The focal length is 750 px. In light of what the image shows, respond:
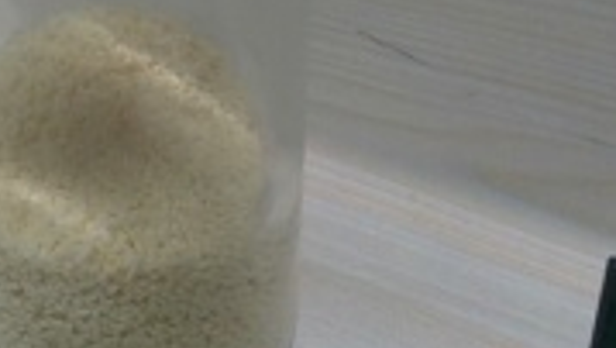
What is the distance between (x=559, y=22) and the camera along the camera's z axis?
0.374m

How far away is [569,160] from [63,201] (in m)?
0.207

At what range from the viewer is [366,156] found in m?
0.274

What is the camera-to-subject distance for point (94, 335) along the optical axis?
0.142 metres

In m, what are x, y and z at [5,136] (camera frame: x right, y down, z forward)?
(-0.052, -0.007, 0.124)

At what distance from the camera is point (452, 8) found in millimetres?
374

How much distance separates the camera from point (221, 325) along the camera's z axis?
154 mm

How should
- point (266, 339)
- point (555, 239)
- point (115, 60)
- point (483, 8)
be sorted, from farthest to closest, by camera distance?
point (483, 8) → point (555, 239) → point (266, 339) → point (115, 60)

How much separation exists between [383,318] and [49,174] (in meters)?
0.117

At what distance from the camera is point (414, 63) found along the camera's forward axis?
1.083ft

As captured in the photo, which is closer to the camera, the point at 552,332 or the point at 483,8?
the point at 552,332

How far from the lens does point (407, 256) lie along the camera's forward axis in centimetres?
23.6

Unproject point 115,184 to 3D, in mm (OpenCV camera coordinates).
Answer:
(-34, 2, 129)

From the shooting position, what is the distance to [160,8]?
4.76 inches

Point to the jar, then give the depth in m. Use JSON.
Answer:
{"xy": [111, 177], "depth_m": 0.128}

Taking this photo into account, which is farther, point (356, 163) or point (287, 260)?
point (356, 163)

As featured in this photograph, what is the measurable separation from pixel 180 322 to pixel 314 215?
0.103 metres

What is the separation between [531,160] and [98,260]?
7.49 inches
